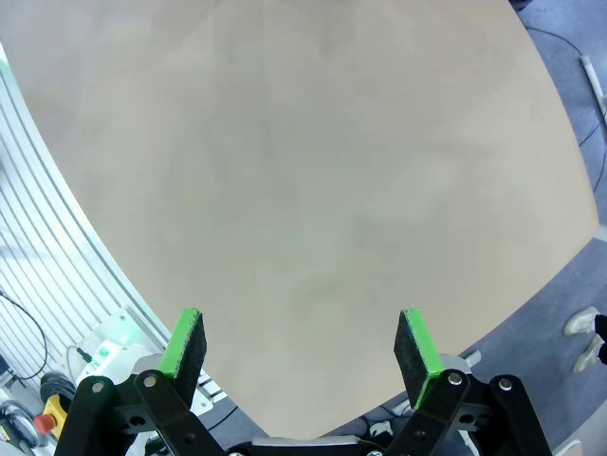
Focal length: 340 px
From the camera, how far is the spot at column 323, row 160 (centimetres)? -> 36.6 cm
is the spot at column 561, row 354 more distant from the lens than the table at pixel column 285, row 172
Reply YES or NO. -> YES
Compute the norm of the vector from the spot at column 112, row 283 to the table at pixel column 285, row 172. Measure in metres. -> 0.374 m
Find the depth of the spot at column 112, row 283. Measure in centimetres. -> 52.2 cm
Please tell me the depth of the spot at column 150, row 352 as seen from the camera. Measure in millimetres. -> 560 mm
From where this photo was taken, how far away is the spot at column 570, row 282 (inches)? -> 55.3 in
